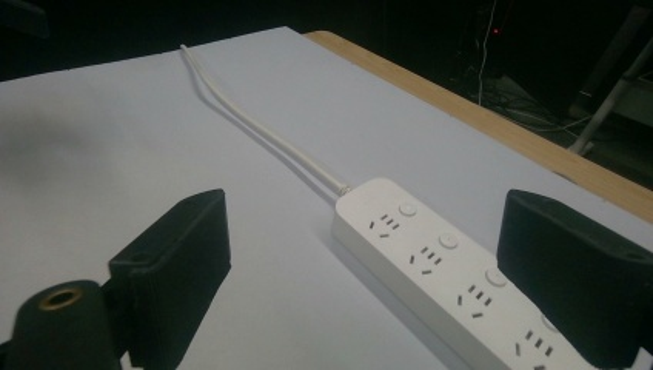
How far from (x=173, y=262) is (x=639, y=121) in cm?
188.7

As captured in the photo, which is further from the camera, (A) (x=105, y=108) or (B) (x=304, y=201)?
(A) (x=105, y=108)

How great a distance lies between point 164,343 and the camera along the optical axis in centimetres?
6.3

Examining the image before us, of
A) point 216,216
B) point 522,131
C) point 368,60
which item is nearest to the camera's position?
point 216,216

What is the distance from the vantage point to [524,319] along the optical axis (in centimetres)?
21.7

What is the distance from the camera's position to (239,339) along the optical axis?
22.7cm

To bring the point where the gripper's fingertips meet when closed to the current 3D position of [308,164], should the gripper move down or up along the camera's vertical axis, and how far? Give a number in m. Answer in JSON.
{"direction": "up", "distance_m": 0.028}

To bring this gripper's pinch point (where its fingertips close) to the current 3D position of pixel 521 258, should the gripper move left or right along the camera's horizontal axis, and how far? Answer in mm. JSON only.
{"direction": "right", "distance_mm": 43}

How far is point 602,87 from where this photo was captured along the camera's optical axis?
151.1 cm

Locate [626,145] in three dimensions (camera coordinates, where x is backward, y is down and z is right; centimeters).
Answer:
(-180.6, -21.2, 163.1)

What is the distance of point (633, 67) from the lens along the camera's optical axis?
4.269 feet

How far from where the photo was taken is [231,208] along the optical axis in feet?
1.023

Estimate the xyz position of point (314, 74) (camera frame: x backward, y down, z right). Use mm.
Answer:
(-527, -173, -17)

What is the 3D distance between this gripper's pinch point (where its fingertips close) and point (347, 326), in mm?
159

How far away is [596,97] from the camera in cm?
154.8

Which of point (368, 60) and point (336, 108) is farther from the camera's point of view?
point (368, 60)

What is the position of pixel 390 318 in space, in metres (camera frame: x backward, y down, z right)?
(-0.246, 0.098, 0.047)

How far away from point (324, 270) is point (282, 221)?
0.205ft

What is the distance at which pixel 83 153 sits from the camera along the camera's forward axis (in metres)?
0.351

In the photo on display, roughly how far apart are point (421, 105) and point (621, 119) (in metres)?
1.570

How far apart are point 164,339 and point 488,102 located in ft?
7.610

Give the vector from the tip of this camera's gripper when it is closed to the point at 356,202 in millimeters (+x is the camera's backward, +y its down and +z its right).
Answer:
(-173, 9, 17)

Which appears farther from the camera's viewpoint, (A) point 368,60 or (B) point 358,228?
(A) point 368,60

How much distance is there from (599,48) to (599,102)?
254 mm

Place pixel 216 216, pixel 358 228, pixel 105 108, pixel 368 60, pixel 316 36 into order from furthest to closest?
pixel 316 36 → pixel 368 60 → pixel 105 108 → pixel 358 228 → pixel 216 216

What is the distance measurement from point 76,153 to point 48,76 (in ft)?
0.664

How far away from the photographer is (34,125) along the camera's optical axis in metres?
0.379
